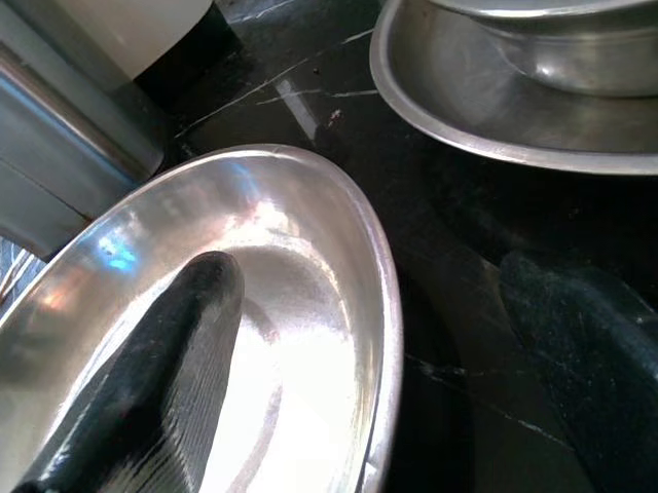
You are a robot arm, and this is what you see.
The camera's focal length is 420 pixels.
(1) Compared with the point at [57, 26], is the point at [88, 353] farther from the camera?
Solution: No.
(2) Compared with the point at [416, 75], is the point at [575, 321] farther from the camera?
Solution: No.
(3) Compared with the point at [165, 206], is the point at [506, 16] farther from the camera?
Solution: No.
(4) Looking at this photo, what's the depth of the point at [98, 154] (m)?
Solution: 0.230
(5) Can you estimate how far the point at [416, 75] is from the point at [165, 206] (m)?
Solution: 0.120
